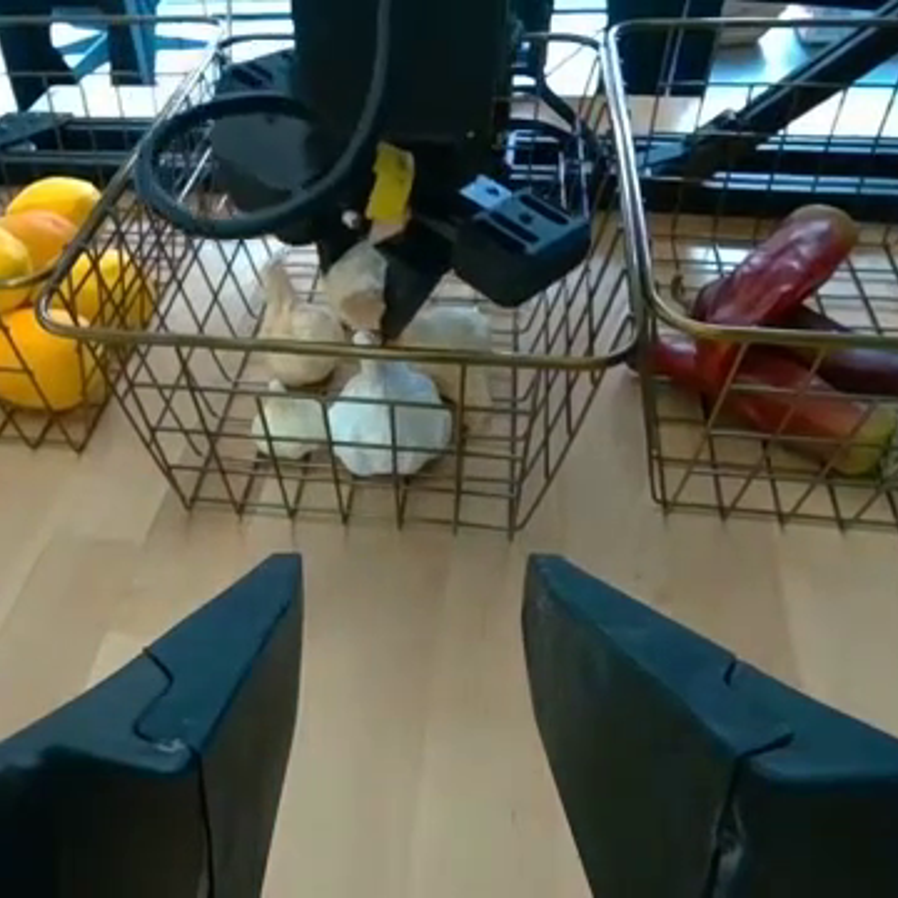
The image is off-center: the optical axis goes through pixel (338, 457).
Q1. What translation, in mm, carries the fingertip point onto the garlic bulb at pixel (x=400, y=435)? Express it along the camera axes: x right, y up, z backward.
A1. (18, 29, -261)

